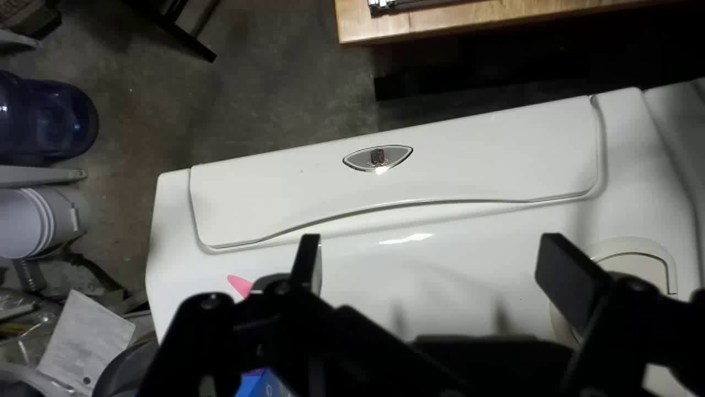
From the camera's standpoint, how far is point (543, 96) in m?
1.366

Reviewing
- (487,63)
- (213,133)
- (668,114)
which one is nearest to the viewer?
(668,114)

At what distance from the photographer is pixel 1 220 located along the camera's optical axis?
56.23 inches

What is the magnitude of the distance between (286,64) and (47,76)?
994mm

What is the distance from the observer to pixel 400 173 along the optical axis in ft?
1.727

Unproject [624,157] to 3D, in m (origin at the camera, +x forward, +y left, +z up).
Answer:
(0.492, -0.328, 0.052)

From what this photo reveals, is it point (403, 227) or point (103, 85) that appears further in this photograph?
point (103, 85)

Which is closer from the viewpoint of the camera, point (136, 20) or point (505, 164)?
point (505, 164)

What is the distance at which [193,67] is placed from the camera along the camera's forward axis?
1542mm

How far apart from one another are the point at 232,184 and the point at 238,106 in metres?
1.053

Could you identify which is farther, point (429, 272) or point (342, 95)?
point (342, 95)

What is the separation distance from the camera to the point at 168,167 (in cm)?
159.0

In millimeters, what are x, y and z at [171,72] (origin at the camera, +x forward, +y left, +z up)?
(1556, 707, 492)

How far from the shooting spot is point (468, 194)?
1.651 feet

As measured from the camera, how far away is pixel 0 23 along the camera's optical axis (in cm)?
147.5

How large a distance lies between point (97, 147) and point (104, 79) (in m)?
0.270

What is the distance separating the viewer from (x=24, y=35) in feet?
5.179

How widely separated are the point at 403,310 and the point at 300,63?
1.185m

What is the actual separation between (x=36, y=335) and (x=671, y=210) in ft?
6.277

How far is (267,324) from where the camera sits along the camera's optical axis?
0.111m

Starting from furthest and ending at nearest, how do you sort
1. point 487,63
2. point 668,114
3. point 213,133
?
point 213,133, point 487,63, point 668,114

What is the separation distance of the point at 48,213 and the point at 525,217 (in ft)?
5.341

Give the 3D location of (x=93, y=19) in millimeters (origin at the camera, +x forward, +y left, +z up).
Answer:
(1585, 1022, 708)
